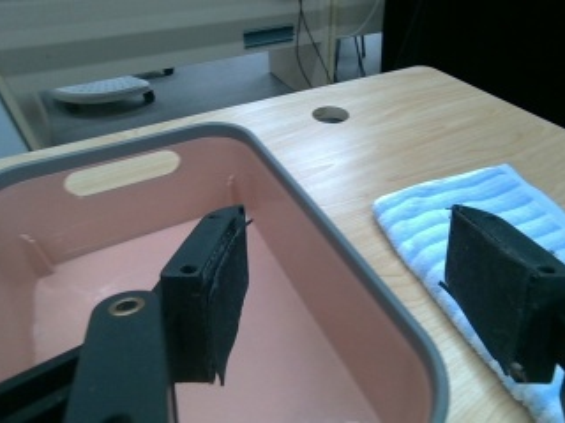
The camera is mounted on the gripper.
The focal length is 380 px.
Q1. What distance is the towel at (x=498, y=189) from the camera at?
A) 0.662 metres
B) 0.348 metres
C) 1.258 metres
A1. B) 0.348 metres

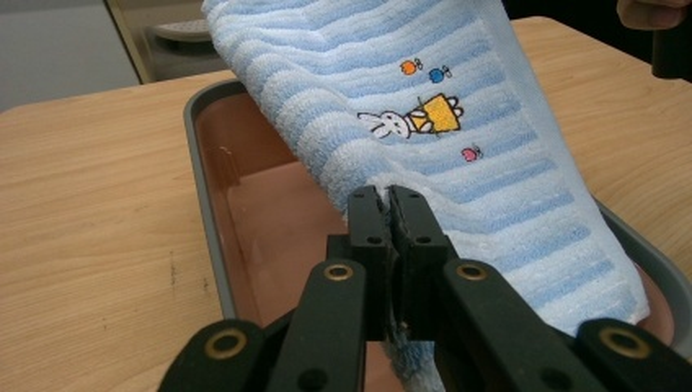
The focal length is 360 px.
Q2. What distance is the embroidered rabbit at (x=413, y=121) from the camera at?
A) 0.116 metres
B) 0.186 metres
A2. B) 0.186 metres

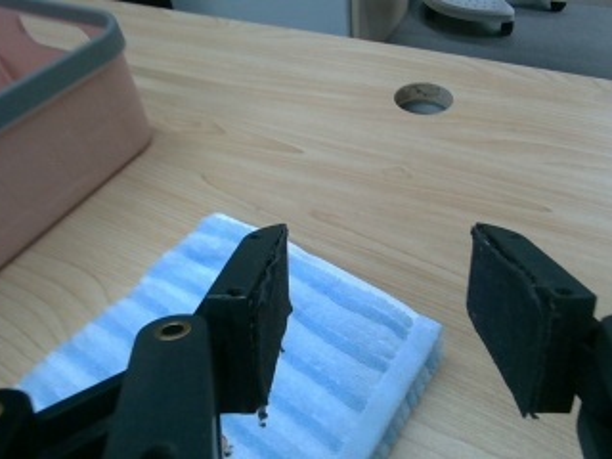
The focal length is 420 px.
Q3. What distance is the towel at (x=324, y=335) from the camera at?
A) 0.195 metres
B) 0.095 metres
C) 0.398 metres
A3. A) 0.195 metres

